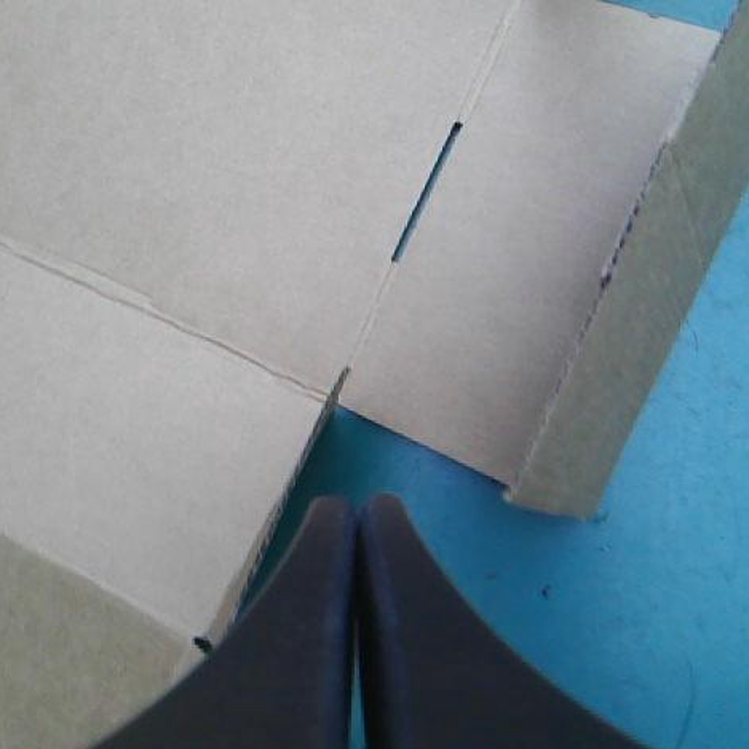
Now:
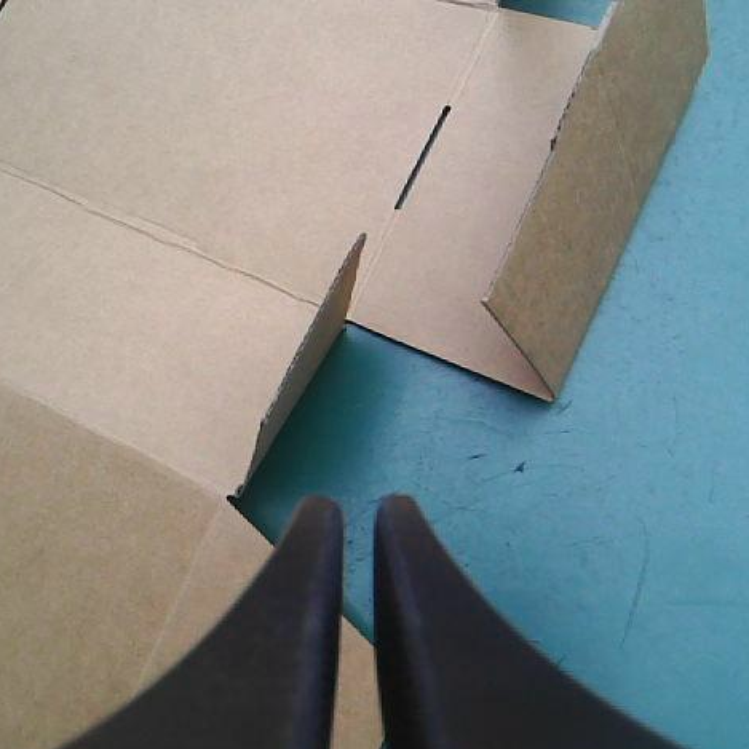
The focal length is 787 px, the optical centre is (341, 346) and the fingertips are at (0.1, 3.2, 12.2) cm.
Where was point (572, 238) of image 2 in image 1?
[622, 363]
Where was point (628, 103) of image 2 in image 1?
[706, 176]
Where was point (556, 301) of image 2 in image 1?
[597, 438]
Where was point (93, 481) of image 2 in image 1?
[37, 609]
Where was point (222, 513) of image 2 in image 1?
[188, 657]
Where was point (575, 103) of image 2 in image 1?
[639, 219]
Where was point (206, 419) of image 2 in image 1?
[168, 536]
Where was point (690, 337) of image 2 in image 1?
out of view
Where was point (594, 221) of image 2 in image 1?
[650, 326]
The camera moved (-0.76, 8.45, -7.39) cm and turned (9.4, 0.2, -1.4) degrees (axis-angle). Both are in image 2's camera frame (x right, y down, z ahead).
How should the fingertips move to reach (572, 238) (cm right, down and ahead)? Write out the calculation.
Match in image 1: (622, 363)
Lens distortion: small
Without the rotation = (622, 363) rotated by (-9.4, -0.2, 1.4) degrees = (622, 501)
Disparity in y = 501 − 238 = 263 px
Pixels from centre = 501 − 346 = 155 px
Depth = (focal length × move down − pixels from centre × move ahead) / disparity = (787 × 8.45 − 155 × (-7.39)) / 263 = (6650.15 − (-1145.45)) / 263 = 7795.6 / 263 = 29.6 cm
Right of the camera = (x − centre x) × depth / focal length = (572 − 341) × 29.6 / 787 = 8.7 cm
Down from the camera = (y − centre y) × depth / focal length = (238 − 346) × 29.6 / 787 = -4.1 cm
Offset = (right, down, depth) − fingertips = (8.7, -4.1, 29.6) − (0.1, 3.2, 12.2) = (8.6, -7.3, 17.4) cm
Between the fingers? no
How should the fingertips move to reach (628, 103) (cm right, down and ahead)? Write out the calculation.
Match in image 1: (706, 176)
Lens distortion: small
Without the rotation = (706, 176) rotated by (-9.4, -0.2, 1.4) degrees = (698, 316)
Disparity in y = 316 − 103 = 213 px
Pixels from centre = 316 − 346 = -30 px
Depth = (focal length × move down − pixels from centre × move ahead) / disparity = (787 × 8.45 − (-30) × (-7.39)) / 213 = (6650.15 − 221.7) / 213 = 6428.45 / 213 = 30.2 cm
Right of the camera = (x − centre x) × depth / focal length = (628 − 341) × 30.2 / 787 = 11.0 cm
Down from the camera = (y − centre y) × depth / focal length = (103 − 346) × 30.2 / 787 = -9.3 cm
Offset = (right, down, depth) − fingertips = (11.0, -9.3, 30.2) − (0.1, 3.2, 12.2) = (10.9, -12.5, 18.0) cm
Between the fingers? no
